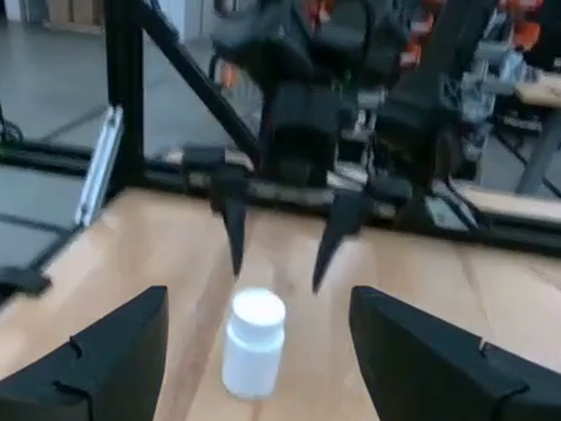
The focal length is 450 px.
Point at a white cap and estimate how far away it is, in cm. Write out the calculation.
Location: (257, 322)
Endpoints: (257, 288), (257, 343)
Size in the image = 343 − 288 = 55 px
Real size ≈ 3.7 cm
Distance from the camera = focal length × real size / size in the image = 450 × 3.7 / 55 = 30.3 cm
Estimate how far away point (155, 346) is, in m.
0.090
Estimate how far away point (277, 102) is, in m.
0.339
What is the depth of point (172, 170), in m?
0.624
